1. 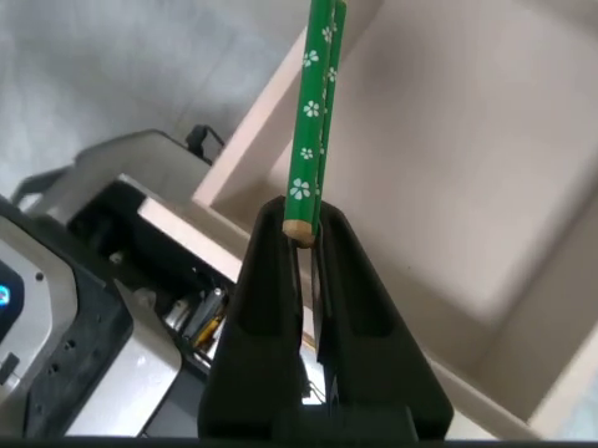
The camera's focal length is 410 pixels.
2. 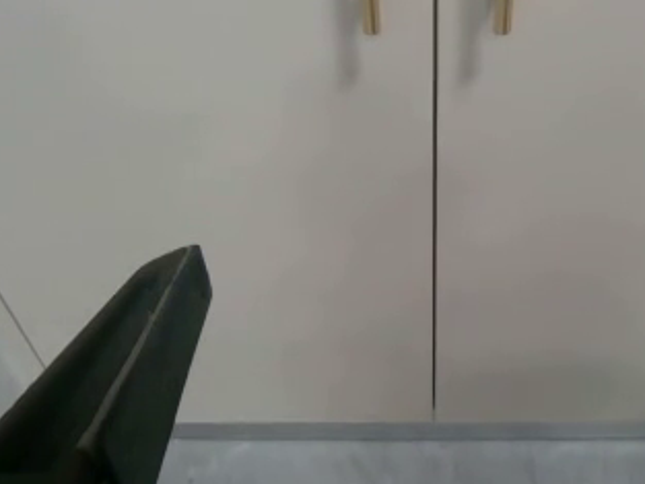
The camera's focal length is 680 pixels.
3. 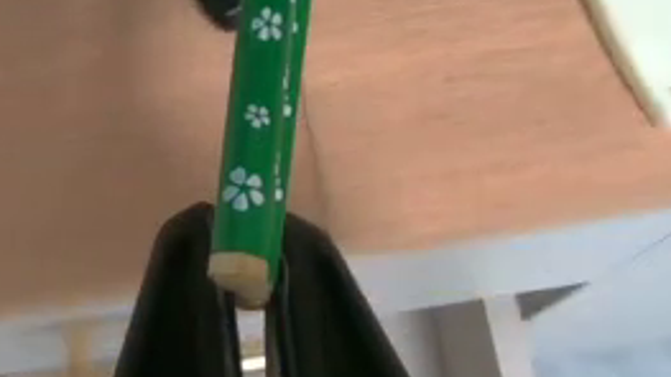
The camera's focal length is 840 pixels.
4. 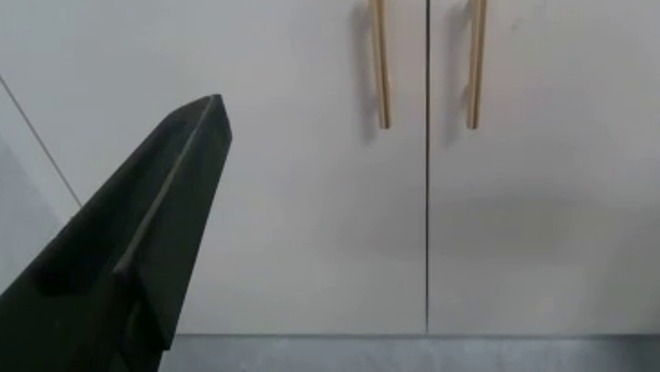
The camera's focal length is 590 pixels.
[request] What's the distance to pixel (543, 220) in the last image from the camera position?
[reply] 63 centimetres
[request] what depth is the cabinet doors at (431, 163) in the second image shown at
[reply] 48 centimetres
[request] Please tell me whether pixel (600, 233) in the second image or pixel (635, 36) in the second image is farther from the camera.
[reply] pixel (600, 233) in the second image
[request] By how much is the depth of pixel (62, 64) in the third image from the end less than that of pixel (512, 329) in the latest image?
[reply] 35 centimetres
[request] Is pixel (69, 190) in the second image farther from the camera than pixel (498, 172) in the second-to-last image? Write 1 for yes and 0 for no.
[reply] 1
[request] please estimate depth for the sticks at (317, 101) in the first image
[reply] 11 centimetres
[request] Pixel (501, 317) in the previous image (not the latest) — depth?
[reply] 46 centimetres
